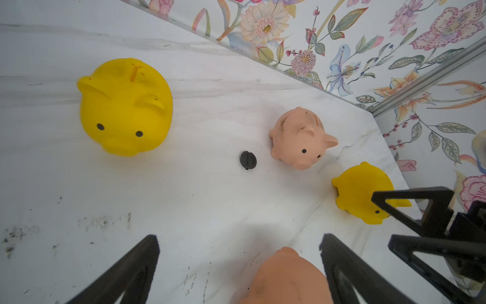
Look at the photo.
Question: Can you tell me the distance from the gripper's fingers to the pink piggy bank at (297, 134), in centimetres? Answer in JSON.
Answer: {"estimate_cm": 24.2}

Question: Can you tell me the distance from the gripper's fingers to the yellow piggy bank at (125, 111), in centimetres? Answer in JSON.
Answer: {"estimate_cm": 17.2}

